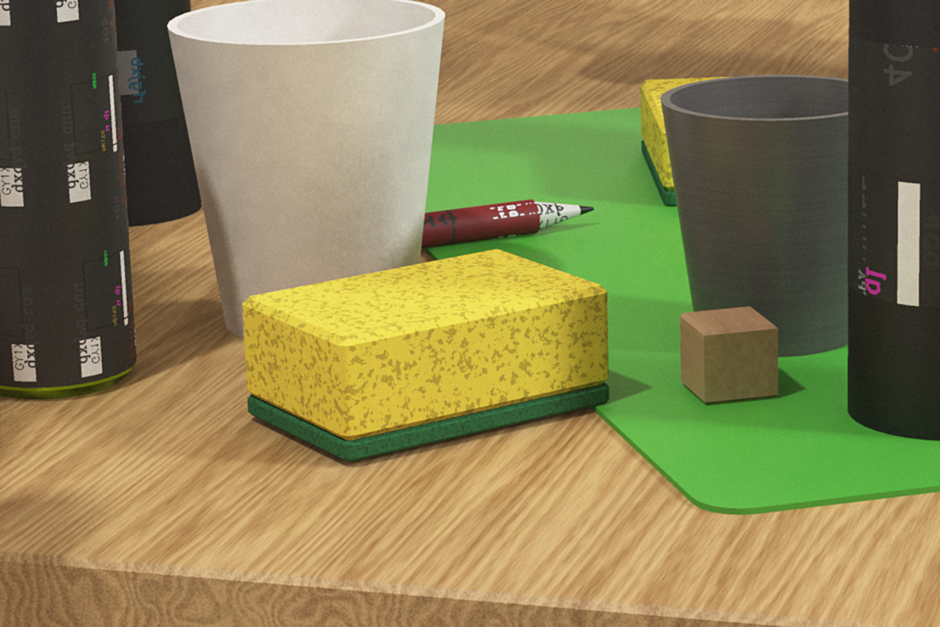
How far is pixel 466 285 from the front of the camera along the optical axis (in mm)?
904

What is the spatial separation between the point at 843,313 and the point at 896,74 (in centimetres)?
13.1

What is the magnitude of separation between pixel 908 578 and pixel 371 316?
0.19 m

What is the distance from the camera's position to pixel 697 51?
1469mm

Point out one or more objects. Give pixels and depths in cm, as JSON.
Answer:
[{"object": "cube", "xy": [729, 355], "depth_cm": 90.1}, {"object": "cup", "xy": [765, 200], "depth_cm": 93.0}]

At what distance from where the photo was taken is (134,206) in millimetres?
1152

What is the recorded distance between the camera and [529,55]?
1.47 meters

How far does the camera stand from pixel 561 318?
89.1cm

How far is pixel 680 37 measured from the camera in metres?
1.50

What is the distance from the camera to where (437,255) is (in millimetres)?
1088

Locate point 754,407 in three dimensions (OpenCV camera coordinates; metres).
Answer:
(0.086, 0.028, 0.901)

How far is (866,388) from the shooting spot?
875mm

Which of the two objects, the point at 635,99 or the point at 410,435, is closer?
the point at 410,435

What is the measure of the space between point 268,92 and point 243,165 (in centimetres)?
2.8

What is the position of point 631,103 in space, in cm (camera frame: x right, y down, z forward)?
(7.3, -9.5, 135.2)

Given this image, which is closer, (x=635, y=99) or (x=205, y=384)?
(x=205, y=384)

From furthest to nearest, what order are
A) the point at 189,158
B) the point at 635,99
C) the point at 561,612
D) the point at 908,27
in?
1. the point at 635,99
2. the point at 189,158
3. the point at 908,27
4. the point at 561,612

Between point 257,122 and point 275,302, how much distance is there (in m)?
0.09
